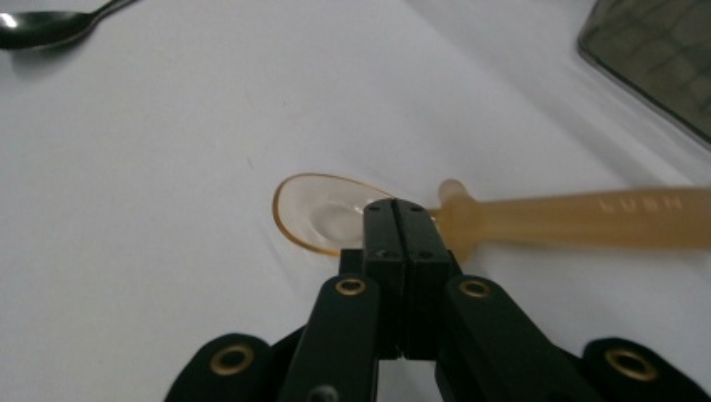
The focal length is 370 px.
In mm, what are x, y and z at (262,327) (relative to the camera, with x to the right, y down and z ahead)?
(-28, 38, 110)

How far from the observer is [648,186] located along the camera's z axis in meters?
0.12

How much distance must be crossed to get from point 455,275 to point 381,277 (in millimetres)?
15

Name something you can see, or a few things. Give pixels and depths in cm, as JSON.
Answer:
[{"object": "bin", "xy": [654, 59], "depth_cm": 11.9}, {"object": "amber plastic spoon", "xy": [570, 216], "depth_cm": 11.2}]

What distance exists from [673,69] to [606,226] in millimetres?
57

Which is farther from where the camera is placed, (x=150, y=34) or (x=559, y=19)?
(x=150, y=34)

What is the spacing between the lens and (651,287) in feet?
0.34

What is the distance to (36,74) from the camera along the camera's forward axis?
0.17 metres

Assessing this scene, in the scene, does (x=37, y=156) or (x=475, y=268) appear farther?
(x=37, y=156)

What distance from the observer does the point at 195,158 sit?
139 mm

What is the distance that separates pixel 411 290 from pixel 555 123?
0.10 m

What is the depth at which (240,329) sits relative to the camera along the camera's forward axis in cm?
11.0

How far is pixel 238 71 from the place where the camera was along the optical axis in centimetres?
15.6

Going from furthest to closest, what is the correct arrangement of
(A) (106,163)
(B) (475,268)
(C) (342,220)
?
1. (A) (106,163)
2. (C) (342,220)
3. (B) (475,268)

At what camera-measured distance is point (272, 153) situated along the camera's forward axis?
136mm

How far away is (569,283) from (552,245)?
0.01 meters

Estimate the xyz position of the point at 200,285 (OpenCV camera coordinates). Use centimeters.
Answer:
(-5.0, 2.7, 11.7)

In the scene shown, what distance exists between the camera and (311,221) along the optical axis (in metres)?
0.12
